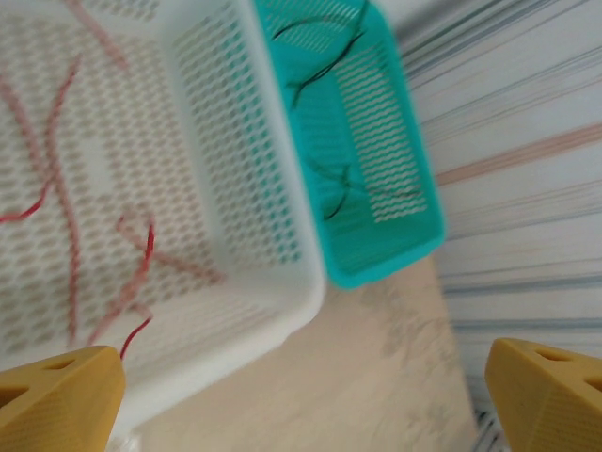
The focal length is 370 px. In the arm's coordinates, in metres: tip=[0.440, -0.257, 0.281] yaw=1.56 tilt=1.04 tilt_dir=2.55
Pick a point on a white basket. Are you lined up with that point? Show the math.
White basket: at (182, 136)
Going straight down, the gripper lands at: (64, 353)
Gap right in the picture ≈ 0.063 m
Gap up in the picture ≈ 0.210 m
Picture right, in the arm's axes = (cos(yaw), sin(yaw)) = (cos(1.56), sin(1.56)) = (0.011, 1.000)
Picture up, in the arm's axes = (-sin(yaw), cos(yaw)) = (-1.000, 0.011)
Move = gap right × picture right + gap up × picture up = 0.063 × (0.011, 1.000) + 0.210 × (-1.000, 0.011) = (-0.209, 0.065) m
Target = tip + move = (0.440, -0.257) + (-0.209, 0.065) = (0.231, -0.192) m
Length of the move = √((-0.209)² + 0.065²) = 0.219 m
Lined up (within 0.02 m)? 0.219 ≥ 0.02, so no
